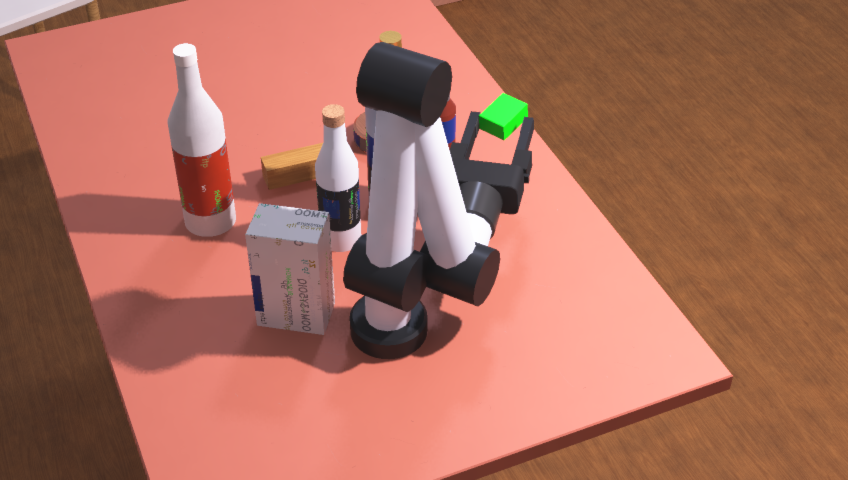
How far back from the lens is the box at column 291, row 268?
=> Approx. 1.62 metres.
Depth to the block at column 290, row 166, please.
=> Approx. 1.90 metres.
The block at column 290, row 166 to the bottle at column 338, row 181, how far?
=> Approx. 0.20 metres.
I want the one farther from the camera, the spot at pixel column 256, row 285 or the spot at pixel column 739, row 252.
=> The spot at pixel column 739, row 252.
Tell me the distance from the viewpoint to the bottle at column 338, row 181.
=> Approx. 1.73 metres.
